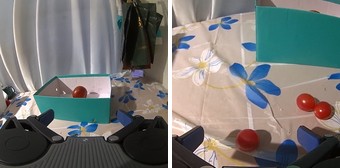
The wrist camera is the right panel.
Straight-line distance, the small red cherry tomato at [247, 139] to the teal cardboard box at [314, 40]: 7.8 in.
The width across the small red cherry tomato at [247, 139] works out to 1.1 in.
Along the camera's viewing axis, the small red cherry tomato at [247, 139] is 6.2 in out.
